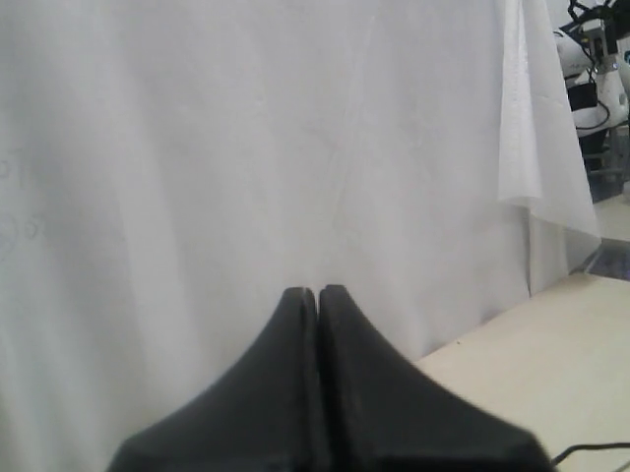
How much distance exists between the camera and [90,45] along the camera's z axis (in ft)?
1.904

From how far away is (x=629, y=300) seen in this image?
100.2cm

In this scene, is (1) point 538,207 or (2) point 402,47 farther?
(1) point 538,207

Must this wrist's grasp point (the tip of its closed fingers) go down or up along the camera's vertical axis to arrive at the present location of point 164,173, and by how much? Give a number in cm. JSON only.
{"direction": "up", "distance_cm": 8.5}

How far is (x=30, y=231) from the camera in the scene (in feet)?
1.823

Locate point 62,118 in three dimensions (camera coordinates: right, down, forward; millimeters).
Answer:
(-291, -111, 568)

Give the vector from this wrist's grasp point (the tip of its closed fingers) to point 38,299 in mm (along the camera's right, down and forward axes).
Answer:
(-317, 66, 444)

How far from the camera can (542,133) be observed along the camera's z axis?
1.029m

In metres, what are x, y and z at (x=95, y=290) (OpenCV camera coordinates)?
(-0.265, 0.093, 0.595)

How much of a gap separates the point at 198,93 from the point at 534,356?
71.7cm

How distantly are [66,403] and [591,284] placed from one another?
1.065 meters

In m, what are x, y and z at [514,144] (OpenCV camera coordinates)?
(0.409, -0.143, 0.994)

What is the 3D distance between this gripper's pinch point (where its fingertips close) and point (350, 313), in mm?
25

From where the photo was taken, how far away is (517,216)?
106.8 centimetres

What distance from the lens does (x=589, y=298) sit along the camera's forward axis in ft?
3.434

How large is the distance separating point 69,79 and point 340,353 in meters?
0.595

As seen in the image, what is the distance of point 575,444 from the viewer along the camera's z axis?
640mm

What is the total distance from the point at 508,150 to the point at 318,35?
487mm

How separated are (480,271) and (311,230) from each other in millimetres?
434

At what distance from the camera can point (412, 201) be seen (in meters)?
0.890

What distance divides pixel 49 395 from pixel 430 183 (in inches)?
26.94

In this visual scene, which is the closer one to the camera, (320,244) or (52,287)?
(52,287)

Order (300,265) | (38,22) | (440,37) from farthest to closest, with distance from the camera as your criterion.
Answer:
(440,37) > (300,265) > (38,22)

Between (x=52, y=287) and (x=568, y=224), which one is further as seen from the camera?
(x=568, y=224)

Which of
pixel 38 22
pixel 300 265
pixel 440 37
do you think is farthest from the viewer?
pixel 440 37

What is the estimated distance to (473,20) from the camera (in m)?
0.960

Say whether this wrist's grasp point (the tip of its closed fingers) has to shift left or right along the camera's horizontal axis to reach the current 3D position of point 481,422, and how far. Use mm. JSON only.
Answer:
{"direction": "right", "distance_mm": 18}
